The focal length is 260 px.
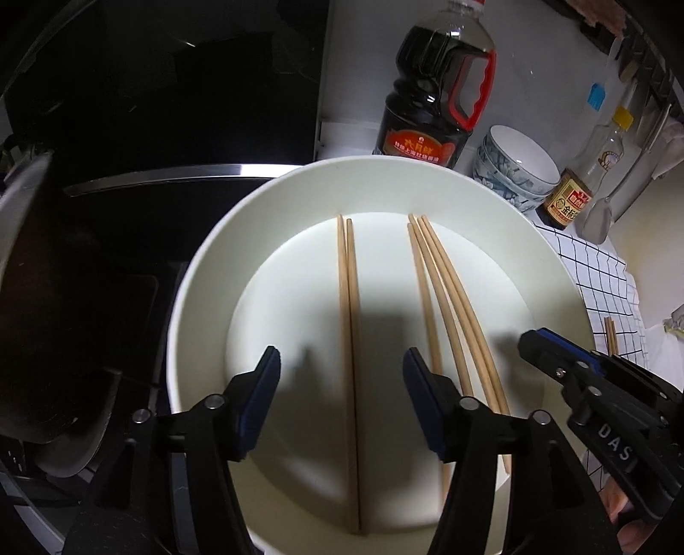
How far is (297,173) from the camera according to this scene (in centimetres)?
16.9

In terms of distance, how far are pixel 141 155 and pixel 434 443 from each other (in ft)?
1.34

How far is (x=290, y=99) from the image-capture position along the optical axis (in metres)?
0.21

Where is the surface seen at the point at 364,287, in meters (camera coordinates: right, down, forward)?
(0.017, 0.002, 0.195)

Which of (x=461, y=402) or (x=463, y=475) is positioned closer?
(x=463, y=475)

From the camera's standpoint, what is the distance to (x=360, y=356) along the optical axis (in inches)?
6.67

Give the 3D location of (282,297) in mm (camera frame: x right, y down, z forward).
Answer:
(-42, 9, 183)

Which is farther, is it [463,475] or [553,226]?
[553,226]

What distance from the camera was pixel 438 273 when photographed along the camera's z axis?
21.0 centimetres

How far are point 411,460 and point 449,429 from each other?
98 mm

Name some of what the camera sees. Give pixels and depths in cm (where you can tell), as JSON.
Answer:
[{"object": "white plate", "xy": [204, 273], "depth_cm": 13.2}, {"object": "group", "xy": [444, 298], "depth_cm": 19.7}, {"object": "dark pan", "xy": [35, 298]}, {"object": "black stovetop", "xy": [150, 107], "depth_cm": 18.8}]

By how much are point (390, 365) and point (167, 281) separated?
0.20m

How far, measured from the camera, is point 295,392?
15.3 centimetres

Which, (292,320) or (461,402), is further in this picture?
(292,320)

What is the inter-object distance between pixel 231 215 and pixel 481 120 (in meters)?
0.36

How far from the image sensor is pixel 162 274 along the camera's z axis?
19.9 centimetres

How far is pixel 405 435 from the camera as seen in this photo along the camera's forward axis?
0.478ft

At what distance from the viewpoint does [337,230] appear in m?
0.21
